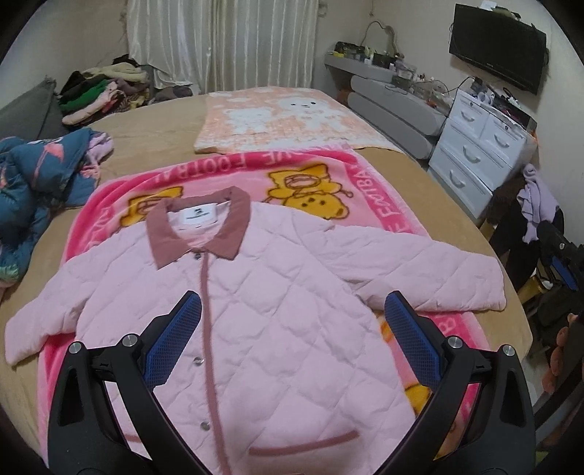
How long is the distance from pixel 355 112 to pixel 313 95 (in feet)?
2.93

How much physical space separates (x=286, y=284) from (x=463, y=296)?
0.36 metres

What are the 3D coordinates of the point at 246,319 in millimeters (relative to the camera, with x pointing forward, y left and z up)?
(320, 69, -132)

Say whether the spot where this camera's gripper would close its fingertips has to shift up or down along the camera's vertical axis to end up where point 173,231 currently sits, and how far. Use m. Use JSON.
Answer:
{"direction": "up", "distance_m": 0.036}

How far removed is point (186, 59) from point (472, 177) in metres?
2.82

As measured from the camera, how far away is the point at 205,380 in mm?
245

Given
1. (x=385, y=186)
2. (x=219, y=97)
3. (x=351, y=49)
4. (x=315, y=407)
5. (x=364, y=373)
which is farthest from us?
(x=351, y=49)

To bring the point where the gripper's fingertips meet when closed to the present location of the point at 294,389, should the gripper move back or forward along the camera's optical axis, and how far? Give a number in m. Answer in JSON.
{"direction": "forward", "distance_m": 0.118}

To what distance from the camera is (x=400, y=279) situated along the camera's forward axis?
35.4 centimetres

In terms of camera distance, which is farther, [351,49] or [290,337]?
[351,49]

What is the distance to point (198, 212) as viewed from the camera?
0.46 meters

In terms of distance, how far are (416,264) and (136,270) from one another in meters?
0.54

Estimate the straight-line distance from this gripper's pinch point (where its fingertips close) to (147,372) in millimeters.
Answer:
92

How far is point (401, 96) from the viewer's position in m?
1.34

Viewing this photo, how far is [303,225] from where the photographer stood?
446mm

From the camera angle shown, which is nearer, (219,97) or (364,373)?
(364,373)

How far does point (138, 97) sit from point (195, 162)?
1903 mm

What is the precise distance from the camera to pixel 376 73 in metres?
1.59

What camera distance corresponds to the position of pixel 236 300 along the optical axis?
341mm

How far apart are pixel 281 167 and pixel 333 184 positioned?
0.15m

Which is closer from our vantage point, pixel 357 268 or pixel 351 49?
pixel 357 268

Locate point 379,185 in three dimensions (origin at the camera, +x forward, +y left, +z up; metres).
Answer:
(0.597, -0.249, 0.135)

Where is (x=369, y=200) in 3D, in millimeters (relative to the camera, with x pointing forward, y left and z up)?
(550, -200, 83)

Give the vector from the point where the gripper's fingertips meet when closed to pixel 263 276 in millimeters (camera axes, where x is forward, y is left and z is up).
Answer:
(242, 47, -39)

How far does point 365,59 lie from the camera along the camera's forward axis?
1.86 m

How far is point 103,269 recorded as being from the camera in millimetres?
333

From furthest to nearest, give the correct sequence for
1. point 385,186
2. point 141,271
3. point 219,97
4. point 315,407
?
1. point 219,97
2. point 385,186
3. point 141,271
4. point 315,407
